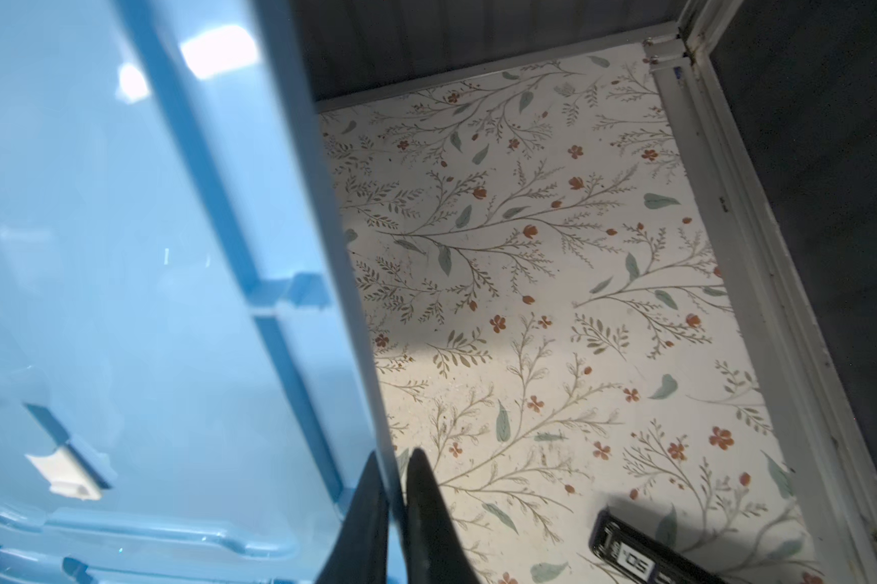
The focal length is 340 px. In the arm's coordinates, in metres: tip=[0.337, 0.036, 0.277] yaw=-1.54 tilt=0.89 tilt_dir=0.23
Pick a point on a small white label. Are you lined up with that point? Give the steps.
Small white label: pixel (633, 559)
Going straight down, the gripper lands at: (459, 436)
Offset right in the picture ≈ 0.121 m
Offset up in the picture ≈ -0.076 m
Picture right, in the arm's axes = (cos(yaw), sin(yaw)) = (cos(-1.54), sin(-1.54)) = (0.031, -1.000)
Picture up, in the arm's axes = (-sin(yaw), cos(yaw)) = (1.000, 0.031)
Move = offset right * picture right + offset up * picture up = 0.121 * (0.031, -1.000) + (-0.076) * (1.000, 0.031) = (-0.072, -0.123) m
Target = tip + move = (0.337, 0.036) + (-0.072, -0.123) = (0.265, -0.087) m
Length of the move = sqrt((-0.072)^2 + (-0.123)^2) = 0.143 m
Lined up (within 0.02 m)? 0.143 >= 0.02, so no
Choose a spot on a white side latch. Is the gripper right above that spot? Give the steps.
White side latch: pixel (59, 466)
Going straight down, the gripper lands at: (459, 436)
Offset right in the picture ≈ -0.121 m
Offset up in the picture ≈ -0.002 m
Picture right, in the arm's axes = (cos(yaw), sin(yaw)) = (cos(-1.54), sin(-1.54)) = (0.031, -1.000)
Picture up, in the arm's axes = (-sin(yaw), cos(yaw)) = (1.000, 0.031)
Move = offset right * picture right + offset up * picture up = -0.121 * (0.031, -1.000) + (-0.002) * (1.000, 0.031) = (-0.006, 0.121) m
Target = tip + move = (0.337, 0.036) + (-0.006, 0.121) = (0.331, 0.157) m
Length of the move = sqrt((-0.006)^2 + 0.121^2) = 0.121 m
Lined up (within 0.02 m)? 0.121 >= 0.02, so no
